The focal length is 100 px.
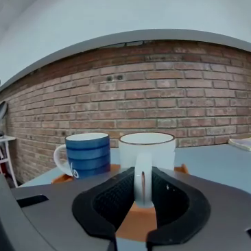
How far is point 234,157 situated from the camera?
29.1 cm

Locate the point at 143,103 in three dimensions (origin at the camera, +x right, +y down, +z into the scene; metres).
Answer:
(0.103, -0.128, 0.581)

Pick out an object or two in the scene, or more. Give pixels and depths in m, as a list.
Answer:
- blue striped cup [88,153]: 0.148 m
- white cup [146,147]: 0.114 m

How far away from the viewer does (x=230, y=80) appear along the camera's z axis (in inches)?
16.56

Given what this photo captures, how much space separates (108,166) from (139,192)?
8.5cm

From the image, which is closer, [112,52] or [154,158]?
[154,158]

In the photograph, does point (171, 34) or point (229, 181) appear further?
point (171, 34)

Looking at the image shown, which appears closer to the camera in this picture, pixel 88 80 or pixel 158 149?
pixel 158 149

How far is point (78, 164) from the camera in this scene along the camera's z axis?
5.88 inches

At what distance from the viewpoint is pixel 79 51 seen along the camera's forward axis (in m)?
0.616

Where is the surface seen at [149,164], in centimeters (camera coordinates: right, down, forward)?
(2.5, 4.1, 10.4)

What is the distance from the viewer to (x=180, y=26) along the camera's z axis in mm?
364

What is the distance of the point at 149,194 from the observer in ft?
0.317

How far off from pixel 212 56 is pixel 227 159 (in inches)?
24.76

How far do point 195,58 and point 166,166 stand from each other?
692 mm

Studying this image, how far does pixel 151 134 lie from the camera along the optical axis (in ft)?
0.501

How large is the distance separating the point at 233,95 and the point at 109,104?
0.795m

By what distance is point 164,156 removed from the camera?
11.5cm
